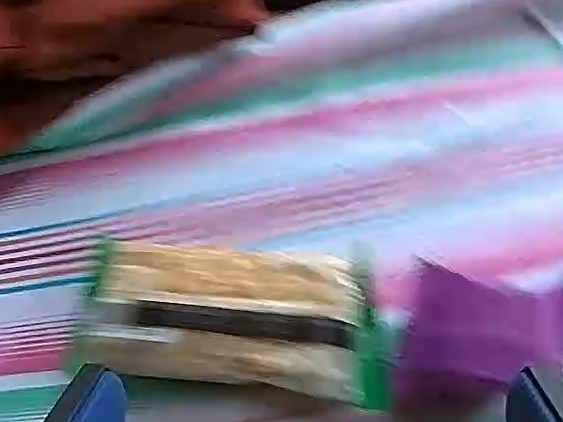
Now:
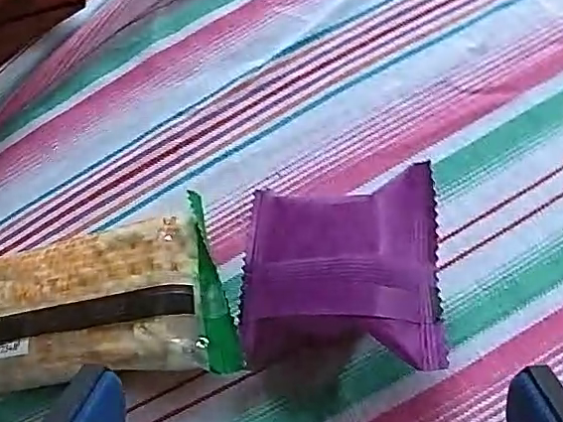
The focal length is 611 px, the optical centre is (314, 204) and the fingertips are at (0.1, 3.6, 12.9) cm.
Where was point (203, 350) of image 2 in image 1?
[349, 384]
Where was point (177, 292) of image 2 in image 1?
[343, 328]
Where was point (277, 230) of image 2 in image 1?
[443, 298]
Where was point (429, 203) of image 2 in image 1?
out of view
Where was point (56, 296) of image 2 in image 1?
[208, 297]
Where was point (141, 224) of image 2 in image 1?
[304, 257]
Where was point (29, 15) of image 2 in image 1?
[199, 24]
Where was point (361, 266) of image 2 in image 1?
[523, 346]
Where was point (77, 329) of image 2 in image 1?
[232, 334]
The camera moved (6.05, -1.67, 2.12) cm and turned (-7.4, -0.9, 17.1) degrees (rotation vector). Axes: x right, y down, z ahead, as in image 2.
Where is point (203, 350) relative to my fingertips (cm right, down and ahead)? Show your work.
In image 1: (349, 384)
Lens distortion: small
With the camera's turn undone = (349, 384) rotated by (7.4, 0.9, -17.1) degrees = (396, 283)
Shift in x = 396 - 203 = 193 px
Pixels from centre = 396 - 314 = 82 px
Depth = (focal length * move right - pixels from centre * move ahead) / shift = (611 * 6.05 - 82 * 2.12) / 193 = (3696.55 - 173.84) / 193 = 3522.71 / 193 = 18.3 cm
Right of the camera = (x - centre x) * depth / focal length = (203 - 314) * 18.3 / 611 = -3.3 cm
Down from the camera = (y - centre y) * depth / focal length = (350 - 204) * 18.3 / 611 = 4.4 cm
Offset = (right, down, depth) - fingertips = (-3.3, 4.4, 18.3) - (0.1, 3.6, 12.9) = (-3.4, 0.8, 5.4) cm
Between the fingers? no
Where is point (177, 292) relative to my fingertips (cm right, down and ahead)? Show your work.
In image 1: (343, 328)
Lens distortion: small
With the camera's turn undone = (343, 328) rotated by (7.4, 0.9, -17.1) degrees = (375, 234)
Shift in x = 375 - 177 = 198 px
Pixels from centre = 375 - 314 = 61 px
Depth = (focal length * move right - pixels from centre * move ahead) / shift = (611 * 6.05 - 61 * 2.12) / 198 = (3696.55 - 129.32) / 198 = 3567.23 / 198 = 18.0 cm
Right of the camera = (x - centre x) * depth / focal length = (177 - 314) * 18.0 / 611 = -4.0 cm
Down from the camera = (y - centre y) * depth / focal length = (292 - 204) * 18.0 / 611 = 2.6 cm
Offset = (right, down, depth) - fingertips = (-4.0, 2.6, 18.0) - (0.1, 3.6, 12.9) = (-4.1, -1.0, 5.1) cm
Between the fingers? no
